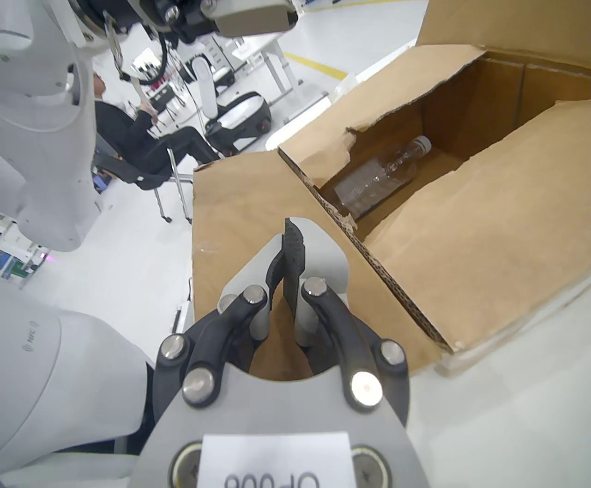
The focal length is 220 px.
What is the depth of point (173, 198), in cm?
240.9
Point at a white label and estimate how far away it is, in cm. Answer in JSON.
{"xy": [298, 460], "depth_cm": 4.6}
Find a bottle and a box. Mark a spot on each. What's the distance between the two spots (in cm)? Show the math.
Bottle: pixel (384, 173), depth ~ 35.1 cm
Box: pixel (485, 243), depth ~ 12.3 cm
Difference across the image ~ 11.3 cm
Depth difference = 35.1 - 12.3 = 22.8 cm
Straight-line distance = sqrt(difference across the image**2 + depth difference**2) = sqrt(11.3**2 + 22.8**2) = 25.4 cm
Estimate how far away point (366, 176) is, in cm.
35.6
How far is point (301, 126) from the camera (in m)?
0.647
